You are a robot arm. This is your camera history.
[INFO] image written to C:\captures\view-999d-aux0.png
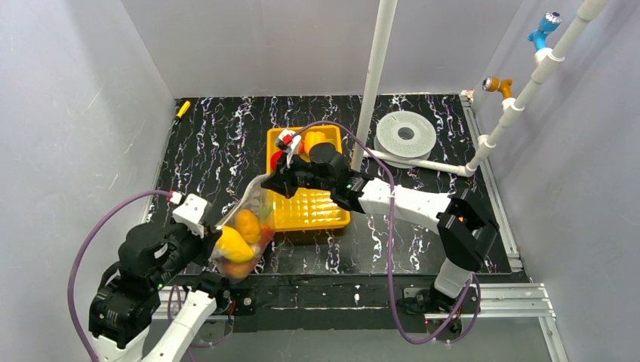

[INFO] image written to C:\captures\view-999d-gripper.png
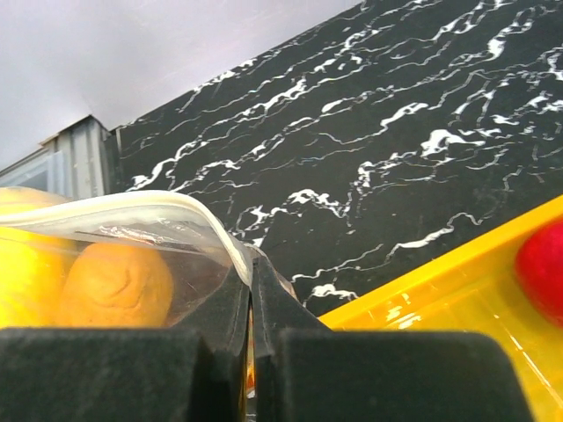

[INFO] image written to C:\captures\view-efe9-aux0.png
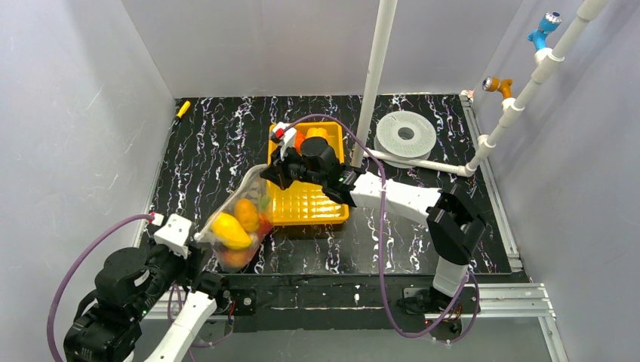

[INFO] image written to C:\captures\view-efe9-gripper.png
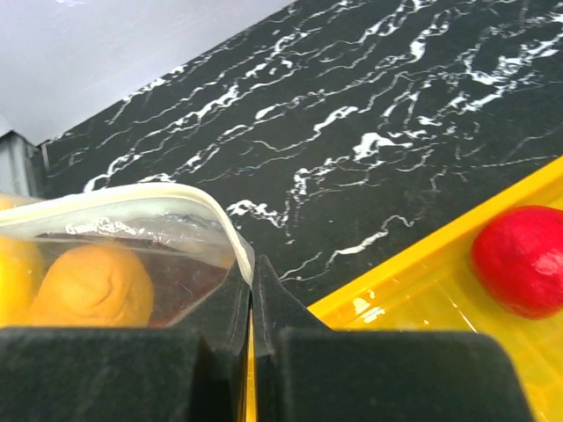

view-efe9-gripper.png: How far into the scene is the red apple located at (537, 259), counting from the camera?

The distance from the camera to the red apple located at (537, 259) is 25.4 centimeters.

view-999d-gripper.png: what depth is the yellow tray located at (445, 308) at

The estimated depth of the yellow tray located at (445, 308) from the camera is 32.4 centimeters.

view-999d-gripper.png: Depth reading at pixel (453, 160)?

Looking through the camera, pixel (453, 160) is about 38.7 centimeters away.

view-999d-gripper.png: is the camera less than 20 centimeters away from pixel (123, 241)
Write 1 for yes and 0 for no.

1

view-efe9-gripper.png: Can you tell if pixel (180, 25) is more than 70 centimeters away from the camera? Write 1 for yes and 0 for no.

0

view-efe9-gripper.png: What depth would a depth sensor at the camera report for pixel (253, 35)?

The distance from the camera to pixel (253, 35) is 51.5 centimeters.

